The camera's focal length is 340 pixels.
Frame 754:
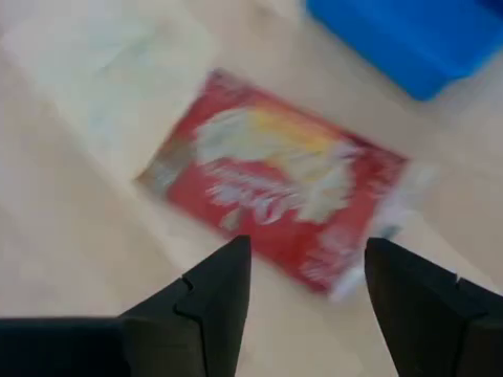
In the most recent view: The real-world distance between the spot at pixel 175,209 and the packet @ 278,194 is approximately 7.9 centimetres.
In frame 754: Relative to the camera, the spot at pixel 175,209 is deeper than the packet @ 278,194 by 3.3 centimetres.
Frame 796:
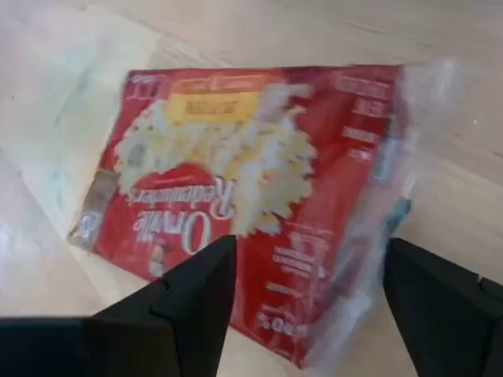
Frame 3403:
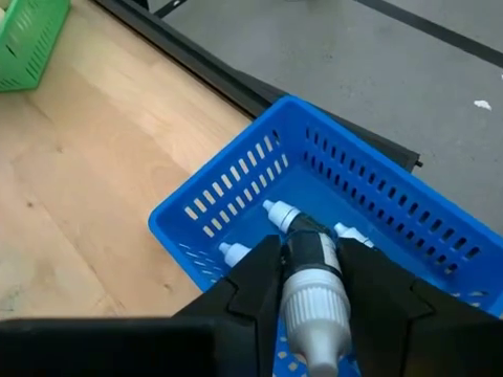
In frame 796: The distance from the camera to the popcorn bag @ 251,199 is 12.3 centimetres.
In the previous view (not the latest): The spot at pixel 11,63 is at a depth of 36.6 centimetres.
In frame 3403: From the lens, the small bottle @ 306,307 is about 7.1 centimetres away.
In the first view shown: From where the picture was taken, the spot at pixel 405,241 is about 21.2 centimetres away.
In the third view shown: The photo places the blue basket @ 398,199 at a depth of 17.8 centimetres.
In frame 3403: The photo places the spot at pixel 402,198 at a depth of 17.7 centimetres.
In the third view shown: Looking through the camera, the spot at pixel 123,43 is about 33.6 centimetres away.
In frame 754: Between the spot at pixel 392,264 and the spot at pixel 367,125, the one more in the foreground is the spot at pixel 392,264.
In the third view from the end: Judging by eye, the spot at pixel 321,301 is 21.2 centimetres from the camera.
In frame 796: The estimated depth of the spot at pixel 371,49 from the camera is 14.1 centimetres.
